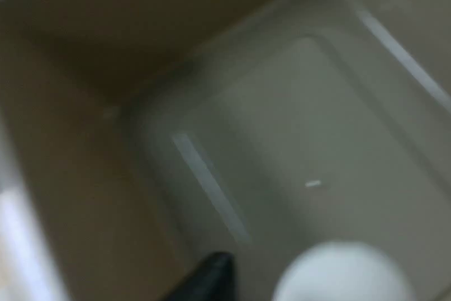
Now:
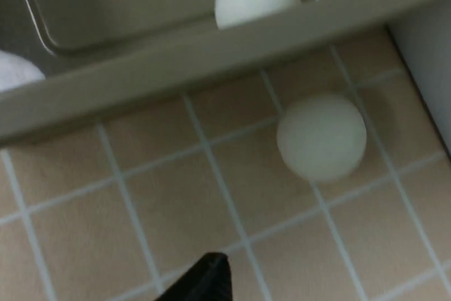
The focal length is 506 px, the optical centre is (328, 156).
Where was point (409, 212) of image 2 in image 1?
out of view
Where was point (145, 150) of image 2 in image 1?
out of view
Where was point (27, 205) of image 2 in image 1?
out of view
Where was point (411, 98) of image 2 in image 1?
out of view
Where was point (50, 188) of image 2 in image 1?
out of view
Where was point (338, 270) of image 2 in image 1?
out of view
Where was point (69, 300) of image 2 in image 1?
out of view
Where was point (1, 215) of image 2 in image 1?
out of view
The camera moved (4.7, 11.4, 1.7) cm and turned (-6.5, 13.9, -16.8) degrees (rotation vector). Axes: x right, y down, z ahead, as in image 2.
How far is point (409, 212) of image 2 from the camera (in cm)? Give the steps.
Match in image 1: out of view, so can't triangulate
Estimated depth ≈ 23.7 cm
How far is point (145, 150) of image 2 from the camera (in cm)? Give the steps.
Match in image 1: out of view, so can't triangulate
Estimated depth ≈ 21.9 cm
